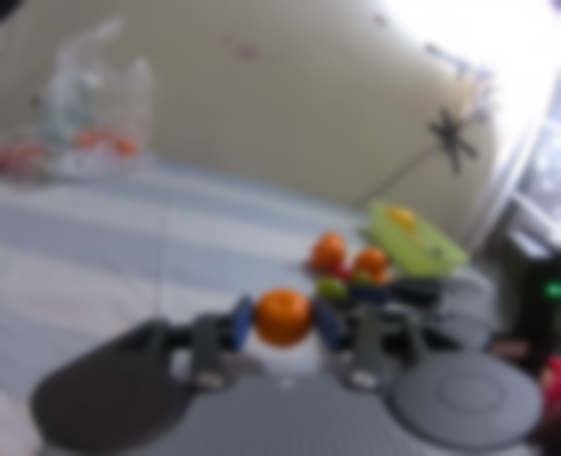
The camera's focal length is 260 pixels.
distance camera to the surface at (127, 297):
164 millimetres.
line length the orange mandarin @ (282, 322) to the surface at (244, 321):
21 millimetres.
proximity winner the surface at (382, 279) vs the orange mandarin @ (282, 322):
The orange mandarin @ (282, 322).
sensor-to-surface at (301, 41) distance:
347 millimetres.
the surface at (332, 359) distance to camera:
190 millimetres.
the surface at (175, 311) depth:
174 millimetres.
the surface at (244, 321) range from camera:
125 millimetres.
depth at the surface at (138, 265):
194 millimetres.
